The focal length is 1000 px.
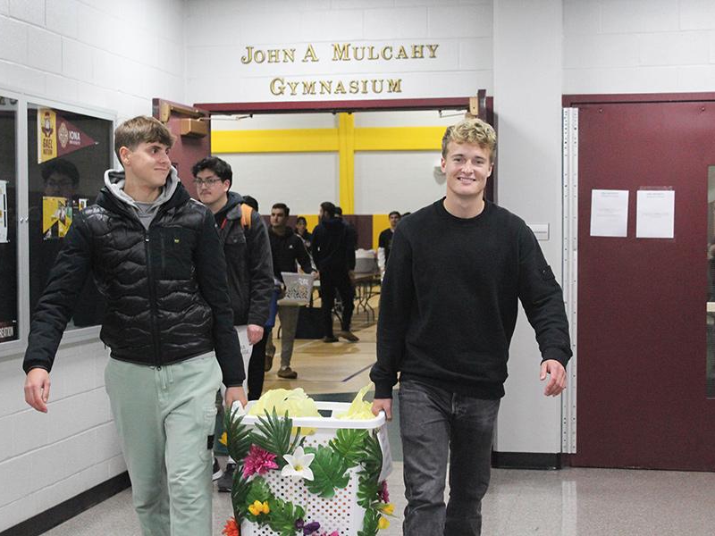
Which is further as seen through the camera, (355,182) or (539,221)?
(355,182)

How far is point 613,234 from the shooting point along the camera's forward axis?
5.69 meters

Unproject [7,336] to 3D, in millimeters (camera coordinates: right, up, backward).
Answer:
(-1438, -281, -4101)

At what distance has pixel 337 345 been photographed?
37.8ft

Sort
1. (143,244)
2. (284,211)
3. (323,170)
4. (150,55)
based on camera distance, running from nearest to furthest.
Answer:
1. (143,244)
2. (150,55)
3. (284,211)
4. (323,170)

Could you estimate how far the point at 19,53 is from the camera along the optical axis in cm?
421

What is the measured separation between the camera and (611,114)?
568 centimetres

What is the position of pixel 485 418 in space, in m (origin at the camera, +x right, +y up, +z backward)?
(0.41, -0.48, -3.19)

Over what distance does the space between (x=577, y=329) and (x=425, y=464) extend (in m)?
2.81

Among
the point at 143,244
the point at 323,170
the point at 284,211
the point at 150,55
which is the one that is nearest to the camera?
the point at 143,244

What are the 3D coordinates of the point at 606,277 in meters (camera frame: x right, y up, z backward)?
(1.41, -0.05, -5.70)

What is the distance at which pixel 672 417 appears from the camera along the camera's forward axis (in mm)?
5668

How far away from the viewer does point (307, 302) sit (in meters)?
7.77

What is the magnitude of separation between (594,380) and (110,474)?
272cm

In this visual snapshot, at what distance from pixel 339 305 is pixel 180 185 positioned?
33.8 ft

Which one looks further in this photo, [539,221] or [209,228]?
[539,221]

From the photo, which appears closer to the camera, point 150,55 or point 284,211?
point 150,55

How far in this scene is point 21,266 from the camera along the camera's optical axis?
4206 millimetres

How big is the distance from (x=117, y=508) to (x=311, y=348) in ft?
21.1

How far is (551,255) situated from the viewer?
18.4ft

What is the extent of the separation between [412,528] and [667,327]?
3.03 m

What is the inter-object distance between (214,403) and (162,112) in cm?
265

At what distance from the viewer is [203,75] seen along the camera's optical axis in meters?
6.03
